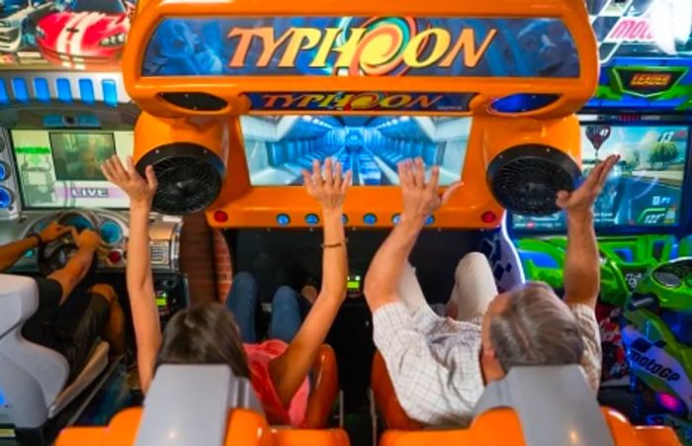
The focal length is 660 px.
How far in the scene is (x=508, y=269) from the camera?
2748 millimetres

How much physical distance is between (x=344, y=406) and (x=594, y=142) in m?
1.71

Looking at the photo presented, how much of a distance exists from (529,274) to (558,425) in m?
1.99

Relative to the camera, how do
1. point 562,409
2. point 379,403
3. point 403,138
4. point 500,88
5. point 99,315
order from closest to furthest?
1. point 562,409
2. point 500,88
3. point 379,403
4. point 403,138
5. point 99,315

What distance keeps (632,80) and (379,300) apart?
6.06 ft

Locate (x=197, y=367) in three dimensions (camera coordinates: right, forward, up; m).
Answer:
(-0.31, 1.38, -0.30)

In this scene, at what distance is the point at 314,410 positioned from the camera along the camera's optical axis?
207cm

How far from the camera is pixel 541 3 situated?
1.58 m

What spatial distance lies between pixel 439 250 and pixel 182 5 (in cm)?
172

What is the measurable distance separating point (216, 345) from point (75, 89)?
195cm

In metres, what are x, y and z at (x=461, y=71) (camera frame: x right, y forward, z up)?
(0.30, 1.73, 0.39)

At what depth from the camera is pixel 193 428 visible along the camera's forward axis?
128cm

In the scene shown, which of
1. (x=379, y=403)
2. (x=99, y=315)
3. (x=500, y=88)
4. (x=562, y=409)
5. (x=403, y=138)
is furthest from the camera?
(x=99, y=315)

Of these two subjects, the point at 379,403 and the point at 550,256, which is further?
the point at 550,256

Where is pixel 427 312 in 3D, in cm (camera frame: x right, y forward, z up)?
(28, 229, -31)

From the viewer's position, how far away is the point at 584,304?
200 centimetres

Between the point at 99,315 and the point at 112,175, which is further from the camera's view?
the point at 99,315

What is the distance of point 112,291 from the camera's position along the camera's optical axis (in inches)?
128

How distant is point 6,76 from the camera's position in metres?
2.97

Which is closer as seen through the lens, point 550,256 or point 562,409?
point 562,409

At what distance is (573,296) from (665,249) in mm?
1590

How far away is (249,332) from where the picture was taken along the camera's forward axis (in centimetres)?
258

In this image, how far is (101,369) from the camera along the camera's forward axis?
3.26m
